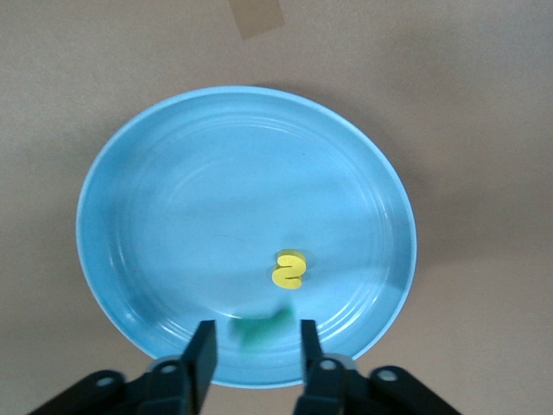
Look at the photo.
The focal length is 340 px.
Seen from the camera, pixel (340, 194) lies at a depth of 7.7 in.
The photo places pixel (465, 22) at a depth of 6.6 in.
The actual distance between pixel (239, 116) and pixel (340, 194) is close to 2.8 in.
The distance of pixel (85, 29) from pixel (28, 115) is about 2.5 in.
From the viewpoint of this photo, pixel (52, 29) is 7.0 in away.
